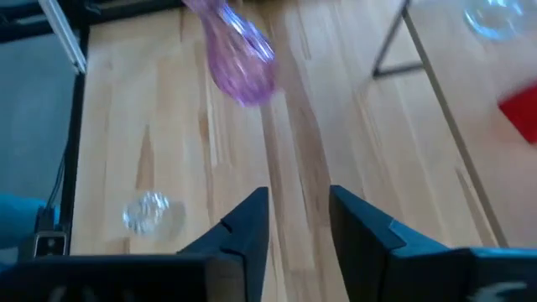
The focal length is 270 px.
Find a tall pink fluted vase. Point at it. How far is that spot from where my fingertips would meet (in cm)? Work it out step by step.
Where the fingertips would meet: pixel (300, 197), depth ~ 10.9 cm
Tall pink fluted vase: pixel (241, 59), depth ~ 21.7 cm
Forward = object depth - fingertip depth = 21.7 - 10.9 = 10.8 cm
Right of the fingertips ~ -3.7 cm
Down from the fingertips ~ -9.2 cm
Distance = sqrt(forward**2 + right**2 + down**2) = sqrt(10.8**2 + (-3.7)**2 + (-9.2)**2) = 14.7 cm
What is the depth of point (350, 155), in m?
0.411
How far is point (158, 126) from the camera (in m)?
0.458
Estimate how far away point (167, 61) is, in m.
0.498
